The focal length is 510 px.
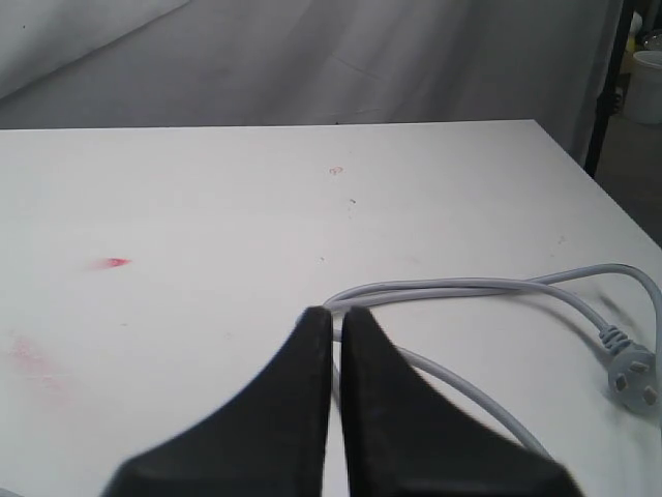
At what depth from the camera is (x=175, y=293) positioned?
394 mm

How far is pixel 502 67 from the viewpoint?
94.1cm

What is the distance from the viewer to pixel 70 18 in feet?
2.720

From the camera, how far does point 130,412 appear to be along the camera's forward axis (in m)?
0.305

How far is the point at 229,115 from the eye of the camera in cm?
96.1

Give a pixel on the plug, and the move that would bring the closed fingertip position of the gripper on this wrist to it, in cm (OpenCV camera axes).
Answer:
(634, 378), offset (18.1, 5.7, 18.9)

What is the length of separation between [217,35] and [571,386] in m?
0.775

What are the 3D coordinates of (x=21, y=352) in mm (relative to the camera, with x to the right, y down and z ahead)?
(-205, 83, 341)

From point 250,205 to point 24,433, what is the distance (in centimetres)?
27.2

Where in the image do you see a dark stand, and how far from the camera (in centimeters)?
[609, 83], 92.1 centimeters

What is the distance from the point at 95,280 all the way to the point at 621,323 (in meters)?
0.399

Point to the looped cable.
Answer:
(465, 287)

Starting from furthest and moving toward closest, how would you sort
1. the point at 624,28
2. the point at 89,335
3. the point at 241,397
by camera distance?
the point at 624,28 → the point at 89,335 → the point at 241,397

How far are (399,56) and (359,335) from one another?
895mm

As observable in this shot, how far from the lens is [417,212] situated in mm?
496

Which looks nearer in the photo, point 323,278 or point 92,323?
point 92,323

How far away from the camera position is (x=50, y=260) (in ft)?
1.397

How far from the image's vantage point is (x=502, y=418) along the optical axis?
29.7 cm

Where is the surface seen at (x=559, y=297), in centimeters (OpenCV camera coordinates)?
(17.3, 5.3, 38.7)

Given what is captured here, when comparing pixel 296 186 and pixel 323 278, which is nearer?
pixel 323 278
